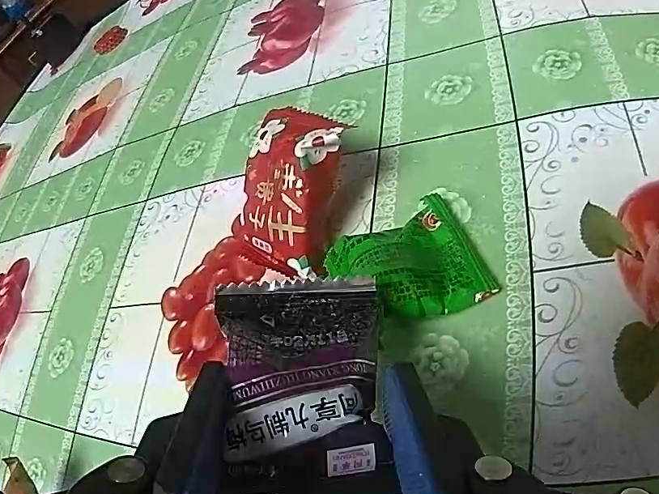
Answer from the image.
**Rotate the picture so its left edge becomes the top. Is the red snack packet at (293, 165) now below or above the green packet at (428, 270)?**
above

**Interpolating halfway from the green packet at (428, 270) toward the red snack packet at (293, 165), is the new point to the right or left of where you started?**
left

